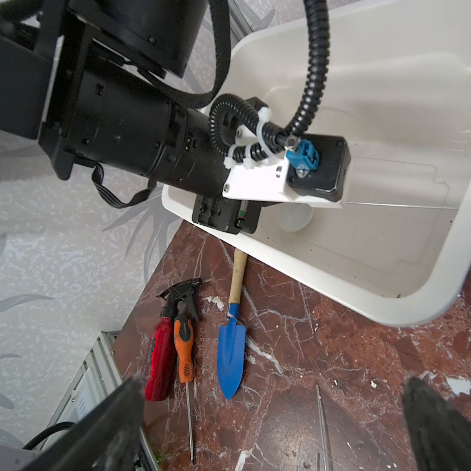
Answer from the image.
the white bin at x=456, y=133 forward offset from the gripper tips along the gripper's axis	0.249 meters
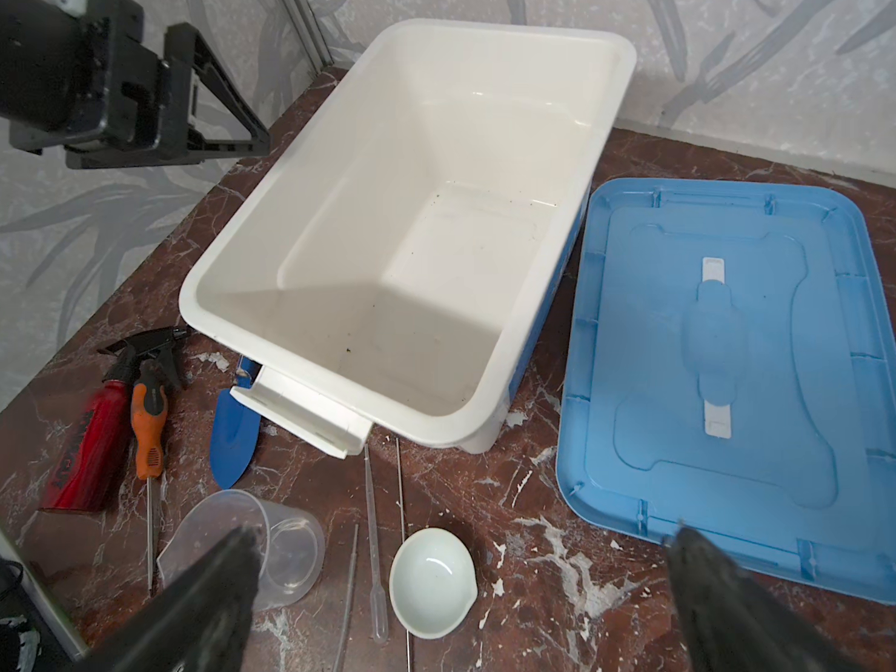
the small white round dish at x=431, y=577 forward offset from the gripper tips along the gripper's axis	0.136 meters
